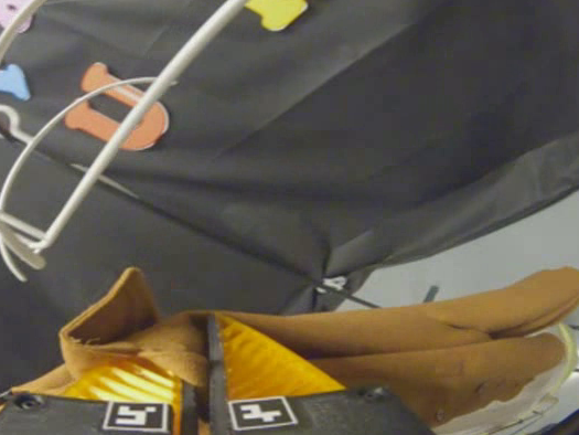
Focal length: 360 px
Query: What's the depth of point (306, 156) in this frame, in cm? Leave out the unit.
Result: 76.0
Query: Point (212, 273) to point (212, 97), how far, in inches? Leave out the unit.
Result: 22.0
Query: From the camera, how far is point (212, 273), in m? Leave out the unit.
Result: 0.977
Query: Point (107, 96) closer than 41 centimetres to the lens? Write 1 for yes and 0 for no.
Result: 0
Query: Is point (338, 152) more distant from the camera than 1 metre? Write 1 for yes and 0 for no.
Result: 0
